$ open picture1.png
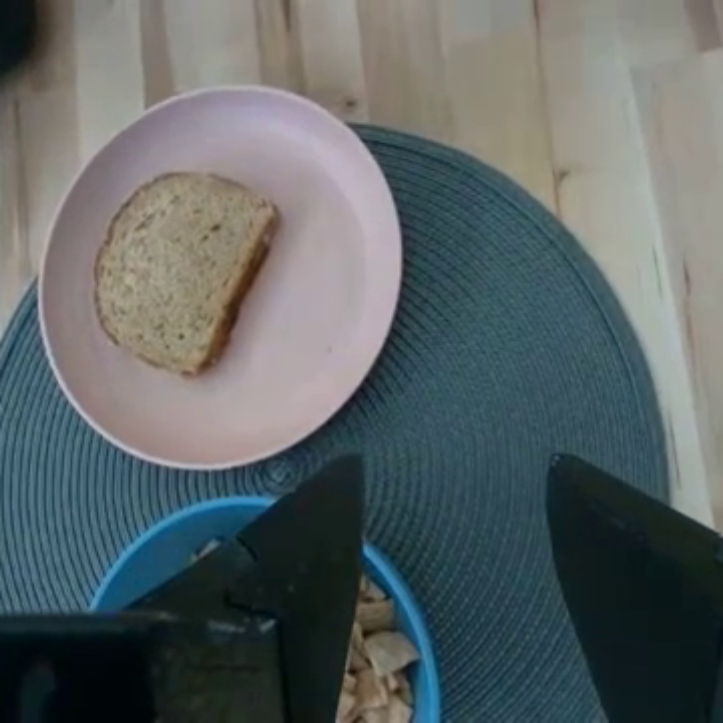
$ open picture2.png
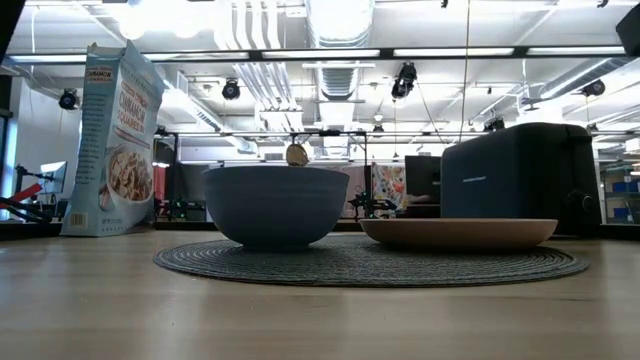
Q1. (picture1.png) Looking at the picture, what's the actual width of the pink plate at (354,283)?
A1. around 191 millimeters

